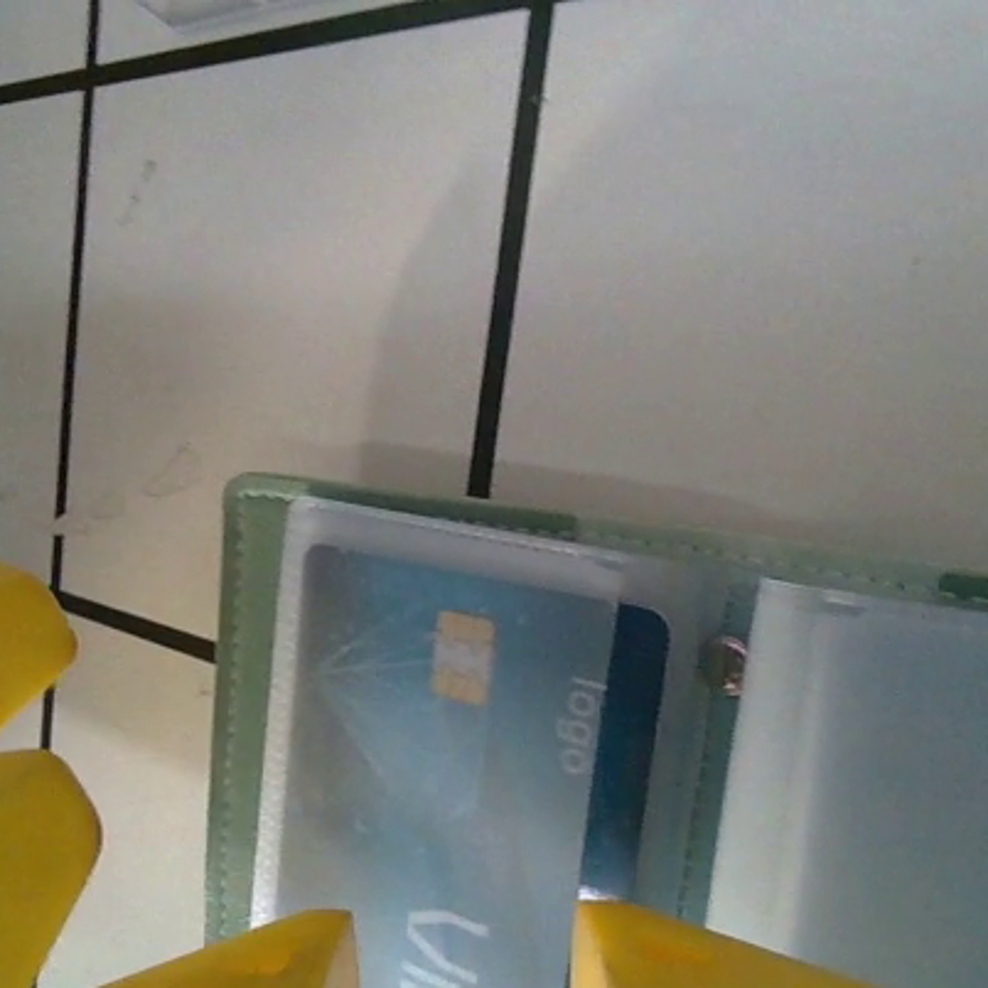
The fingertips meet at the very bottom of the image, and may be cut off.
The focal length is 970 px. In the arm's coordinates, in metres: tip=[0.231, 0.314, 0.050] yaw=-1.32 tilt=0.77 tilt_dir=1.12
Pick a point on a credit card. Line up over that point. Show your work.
Credit card: at (448, 689)
Spot straight below the gripper: (592, 891)
Error right in the picture ≈ -0.020 m
Error up in the picture ≈ 0.024 m
Picture right, in the arm's axes = (cos(yaw), sin(yaw)) = (cos(-1.32), sin(-1.32)) = (0.248, -0.969)
Picture up, in the arm's axes = (-sin(yaw), cos(yaw)) = (0.969, 0.248)
Move = error right * picture right + error up * picture up = -0.020 * (0.248, -0.969) + 0.024 * (0.969, 0.248) = (0.018, 0.025) m
New position = tip + move = (0.231, 0.314) + (0.018, 0.025) = (0.249, 0.339) m
Length of the move = sqrt(0.018^2 + 0.025^2) = 0.031 m
Lined up before moving (within 0.02 m)? 0.031 >= 0.02, so no
